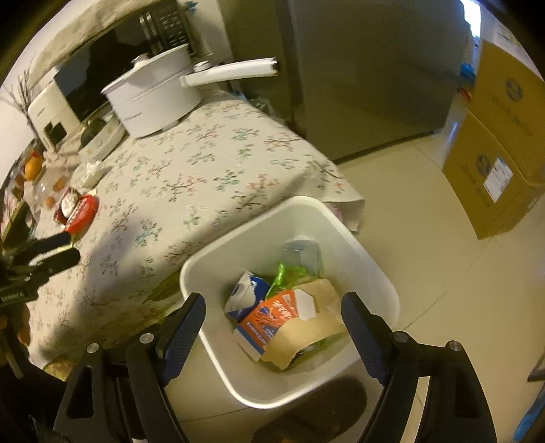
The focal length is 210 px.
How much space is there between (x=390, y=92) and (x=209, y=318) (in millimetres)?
744

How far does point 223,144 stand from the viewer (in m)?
0.31

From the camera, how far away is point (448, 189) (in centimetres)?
56.9

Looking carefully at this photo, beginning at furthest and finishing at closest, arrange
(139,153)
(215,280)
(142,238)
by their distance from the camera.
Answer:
(139,153), (215,280), (142,238)

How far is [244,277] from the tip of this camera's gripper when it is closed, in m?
0.25

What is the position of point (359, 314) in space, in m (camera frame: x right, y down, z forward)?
(0.040, 0.035, 0.089)

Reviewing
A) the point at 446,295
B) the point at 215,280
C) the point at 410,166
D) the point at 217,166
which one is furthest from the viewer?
the point at 410,166

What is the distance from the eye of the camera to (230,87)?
0.80 m

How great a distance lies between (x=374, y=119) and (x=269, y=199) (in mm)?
538

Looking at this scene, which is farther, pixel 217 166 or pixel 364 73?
pixel 364 73

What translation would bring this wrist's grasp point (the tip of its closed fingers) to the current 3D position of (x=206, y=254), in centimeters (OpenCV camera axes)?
(-9.4, -1.6, 15.0)

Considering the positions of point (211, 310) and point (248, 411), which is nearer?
point (211, 310)

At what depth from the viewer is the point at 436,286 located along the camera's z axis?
17.24 inches

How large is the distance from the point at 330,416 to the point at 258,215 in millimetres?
465

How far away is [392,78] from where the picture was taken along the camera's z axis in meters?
0.41

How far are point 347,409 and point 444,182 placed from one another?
2.676ft

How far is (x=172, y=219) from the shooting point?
24.9cm

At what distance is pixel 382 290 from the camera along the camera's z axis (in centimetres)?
22.5

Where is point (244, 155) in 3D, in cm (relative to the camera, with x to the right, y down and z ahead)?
(-4.4, -12.3, 28.7)

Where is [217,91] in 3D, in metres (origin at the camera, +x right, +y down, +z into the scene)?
(-0.158, -0.413, 0.462)

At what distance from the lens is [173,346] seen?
0.07 meters

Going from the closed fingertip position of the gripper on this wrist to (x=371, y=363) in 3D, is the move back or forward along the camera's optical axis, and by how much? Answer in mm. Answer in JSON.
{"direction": "back", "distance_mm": 60}

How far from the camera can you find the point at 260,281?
0.37 m

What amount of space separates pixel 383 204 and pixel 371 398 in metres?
0.54

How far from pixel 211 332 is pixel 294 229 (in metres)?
0.20

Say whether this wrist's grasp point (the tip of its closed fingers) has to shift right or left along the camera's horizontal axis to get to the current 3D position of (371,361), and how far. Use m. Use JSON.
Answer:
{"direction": "right", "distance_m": 0.039}

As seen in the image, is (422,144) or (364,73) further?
(422,144)
